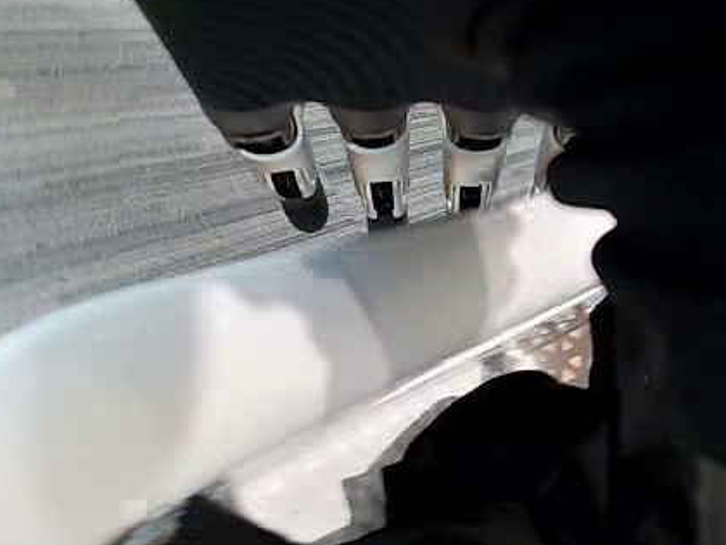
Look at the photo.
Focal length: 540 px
The camera depth at the spot at x=154, y=68 is 668 millimeters.
Between the spot at x=99, y=206 and the spot at x=654, y=293, the one that lies farther from the camera is the spot at x=99, y=206.
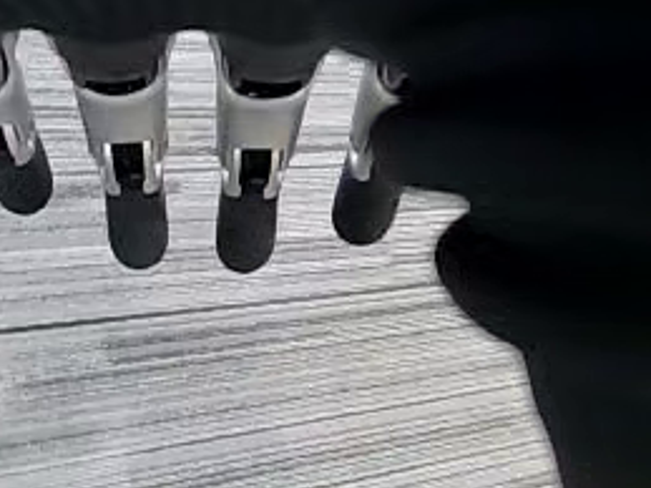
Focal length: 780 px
The camera depth at the spot at x=131, y=237 is 188 millimeters.
Between the spot at x=86, y=66 and the spot at x=604, y=353, the one that lies farther from the camera is the spot at x=86, y=66.
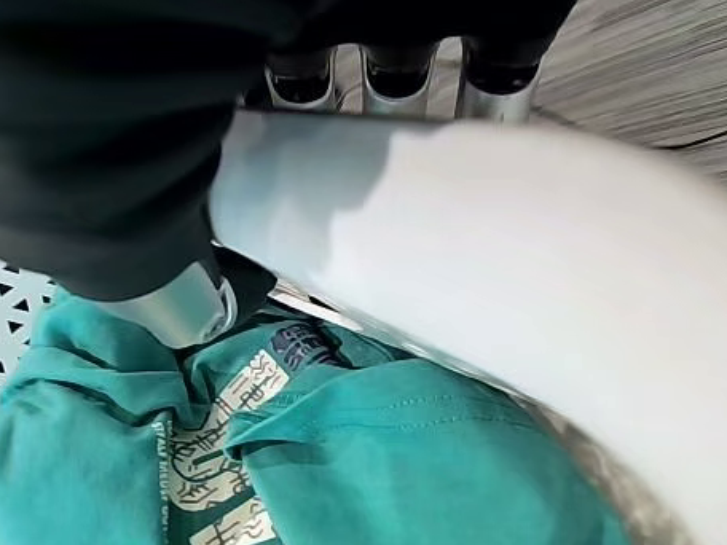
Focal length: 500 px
The camera depth at the spot at x=437, y=427 is 133 millimeters.
Between the spot at x=517, y=56 and the spot at x=609, y=199, the one that lies farther from the camera is the spot at x=517, y=56.
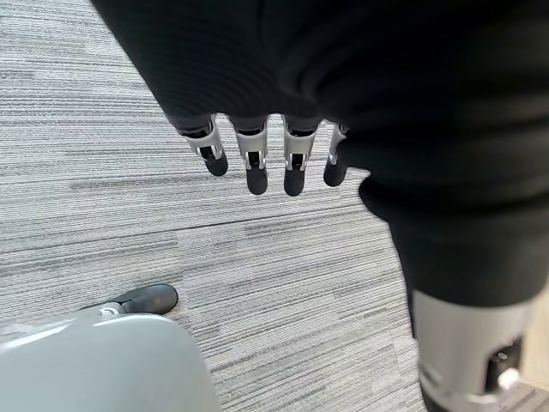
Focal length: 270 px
The camera depth at the spot at x=128, y=124 is 514 millimeters.
Between the spot at x=220, y=149 and the spot at x=320, y=103, the one that lies farther from the camera is the spot at x=220, y=149.
